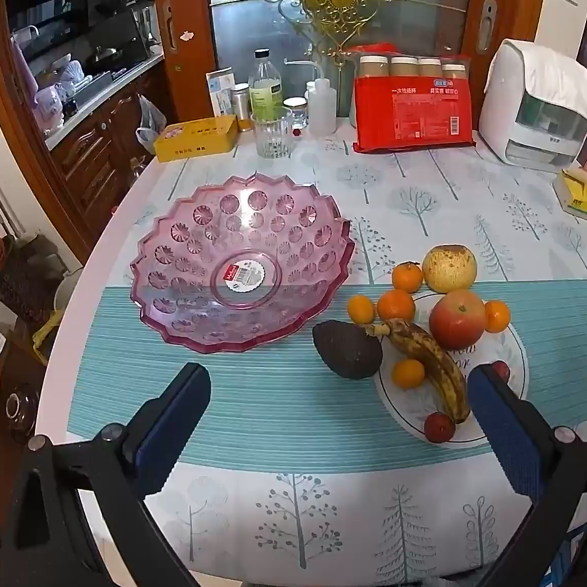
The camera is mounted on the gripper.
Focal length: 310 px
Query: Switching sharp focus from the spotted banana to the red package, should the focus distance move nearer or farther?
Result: farther
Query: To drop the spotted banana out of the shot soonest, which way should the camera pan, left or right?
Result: left
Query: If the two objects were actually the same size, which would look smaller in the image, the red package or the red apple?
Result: the red package
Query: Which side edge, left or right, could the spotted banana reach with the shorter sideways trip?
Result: right
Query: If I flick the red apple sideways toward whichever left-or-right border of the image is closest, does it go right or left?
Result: right
